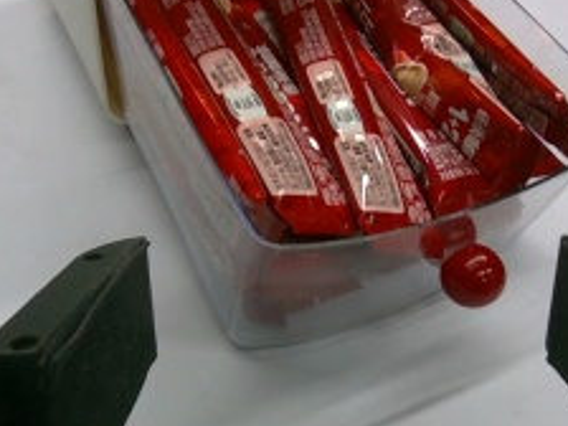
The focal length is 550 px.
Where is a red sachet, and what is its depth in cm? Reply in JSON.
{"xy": [374, 171], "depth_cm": 14.5}
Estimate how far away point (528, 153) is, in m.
0.153
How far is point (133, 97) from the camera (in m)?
0.179
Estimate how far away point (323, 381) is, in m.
0.156
